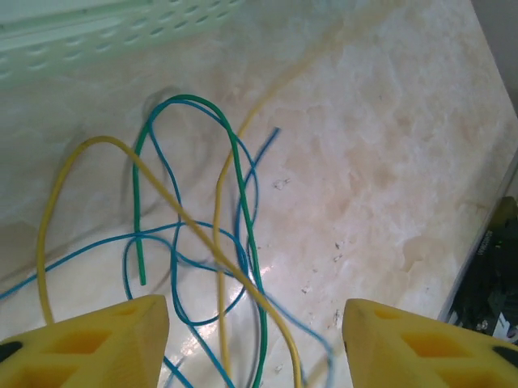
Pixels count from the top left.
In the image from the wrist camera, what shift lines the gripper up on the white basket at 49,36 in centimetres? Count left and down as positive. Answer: 7.6, -7.4
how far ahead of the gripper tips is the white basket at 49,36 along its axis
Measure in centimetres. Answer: 6.0
